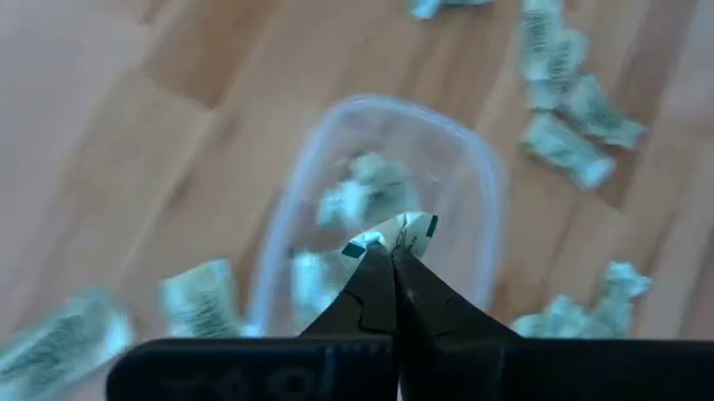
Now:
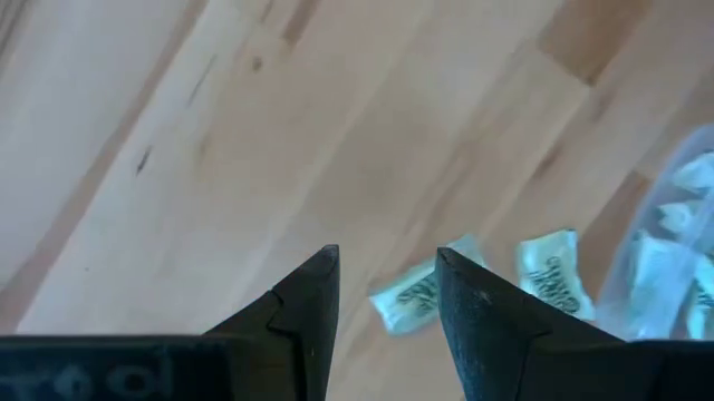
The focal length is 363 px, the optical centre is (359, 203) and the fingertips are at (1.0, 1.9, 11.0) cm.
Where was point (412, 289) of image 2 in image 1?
[17, 363]
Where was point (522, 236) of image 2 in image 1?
[163, 275]
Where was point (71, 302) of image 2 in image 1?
out of view
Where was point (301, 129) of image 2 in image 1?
out of view
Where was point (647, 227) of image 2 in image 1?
[303, 242]
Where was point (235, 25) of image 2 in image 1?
out of view
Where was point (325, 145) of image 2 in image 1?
out of view
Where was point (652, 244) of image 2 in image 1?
[307, 259]
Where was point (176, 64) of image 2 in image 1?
out of view
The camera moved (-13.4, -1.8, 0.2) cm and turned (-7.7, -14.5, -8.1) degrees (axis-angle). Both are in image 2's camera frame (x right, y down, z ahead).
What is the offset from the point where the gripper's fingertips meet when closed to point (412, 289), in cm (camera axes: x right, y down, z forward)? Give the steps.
In image 1: (17, 363)
Lens distortion: small
Without the rotation = (17, 363) rotated by (7.7, 14.5, 8.1) degrees = (156, 253)
Parallax in x = 156 − 412 = -256 px
Pixels from centre = 156 − 359 = -203 px
Depth = (focal length × move right − pixels from centre × move ahead) ÷ parallax = (363 × (-13.4) − (-203) × 0.2) ÷ (-256) = (-4864.2 − (-40.6)) ÷ (-256) = -4823.6 ÷ (-256) = 18.8 cm
Right of the camera = (x − centre x) × depth ÷ focal length = (412 − 359) × 18.8 ÷ 363 = 2.7 cm
Down from the camera = (y − centre y) × depth ÷ focal length = (289 − 203) × 18.8 ÷ 363 = 4.5 cm
Offset = (right, down, depth) − fingertips = (2.7, 4.5, 18.8) − (1.0, 1.9, 11.0) = (1.7, 2.6, 7.8) cm
Would closing now pinch that exact spot? no
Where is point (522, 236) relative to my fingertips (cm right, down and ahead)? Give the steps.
In image 1: (163, 275)
Lens distortion: small
Without the rotation = (163, 275) rotated by (7.7, 14.5, 8.1) degrees = (267, 202)
Parallax in x = 267 − 522 = -255 px
Pixels from centre = 267 − 359 = -92 px
Depth = (focal length × move right − pixels from centre × move ahead) ÷ parallax = (363 × (-13.4) − (-92) × 0.2) ÷ (-255) = (-4864.2 − (-18.4)) ÷ (-255) = -4845.8 ÷ (-255) = 19.0 cm
Right of the camera = (x − centre x) × depth ÷ focal length = (522 − 359) × 19.0 ÷ 363 = 8.5 cm
Down from the camera = (y − centre y) × depth ÷ focal length = (236 − 203) × 19.0 ÷ 363 = 1.7 cm
Offset = (right, down, depth) − fingertips = (8.5, 1.7, 19.0) − (1.0, 1.9, 11.0) = (7.5, -0.2, 8.0) cm
Would closing now pinch that exact spot? no
